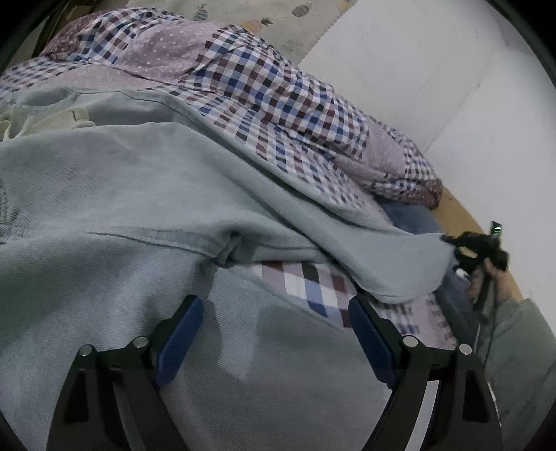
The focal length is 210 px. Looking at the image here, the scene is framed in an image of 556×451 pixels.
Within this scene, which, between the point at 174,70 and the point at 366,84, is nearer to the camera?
the point at 174,70

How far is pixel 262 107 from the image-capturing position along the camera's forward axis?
534mm

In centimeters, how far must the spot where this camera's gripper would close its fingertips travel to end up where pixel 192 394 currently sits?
7.6

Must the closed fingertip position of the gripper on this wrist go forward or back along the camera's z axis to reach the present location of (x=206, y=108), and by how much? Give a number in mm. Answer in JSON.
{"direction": "forward", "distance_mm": 250}

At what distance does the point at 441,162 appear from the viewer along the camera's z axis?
1.052 m

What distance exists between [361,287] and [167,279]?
0.733ft

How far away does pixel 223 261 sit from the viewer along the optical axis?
6.02 inches

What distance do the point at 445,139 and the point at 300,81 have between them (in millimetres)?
1250

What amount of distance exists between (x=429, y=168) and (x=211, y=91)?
96.9 cm

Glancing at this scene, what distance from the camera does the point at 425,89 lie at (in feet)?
2.747

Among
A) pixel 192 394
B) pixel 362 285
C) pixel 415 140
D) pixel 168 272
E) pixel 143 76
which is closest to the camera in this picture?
pixel 192 394

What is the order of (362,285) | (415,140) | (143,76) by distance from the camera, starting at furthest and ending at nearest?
(415,140) → (143,76) → (362,285)

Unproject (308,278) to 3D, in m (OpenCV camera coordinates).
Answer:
(0.034, 0.037, 0.210)

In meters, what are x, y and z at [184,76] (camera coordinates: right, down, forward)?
(-0.236, -0.429, 0.409)

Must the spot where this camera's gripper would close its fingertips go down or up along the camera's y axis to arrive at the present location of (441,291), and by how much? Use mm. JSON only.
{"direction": "down", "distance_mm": 146}

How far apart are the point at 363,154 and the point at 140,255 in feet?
2.496

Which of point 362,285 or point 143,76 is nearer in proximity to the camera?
point 362,285

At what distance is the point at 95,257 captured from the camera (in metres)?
0.082

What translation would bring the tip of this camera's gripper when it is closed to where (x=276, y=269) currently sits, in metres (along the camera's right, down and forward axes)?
(0.003, -0.009, 0.060)

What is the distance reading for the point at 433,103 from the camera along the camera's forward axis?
896mm

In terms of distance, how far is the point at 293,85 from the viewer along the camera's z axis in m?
0.508

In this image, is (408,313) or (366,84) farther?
(366,84)

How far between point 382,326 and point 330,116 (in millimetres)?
666

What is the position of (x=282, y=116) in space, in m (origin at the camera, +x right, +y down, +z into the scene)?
(0.026, -0.367, 0.564)

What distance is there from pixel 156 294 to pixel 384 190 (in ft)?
2.987

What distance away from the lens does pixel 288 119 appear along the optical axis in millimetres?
575

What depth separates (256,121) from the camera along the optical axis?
51.5 cm
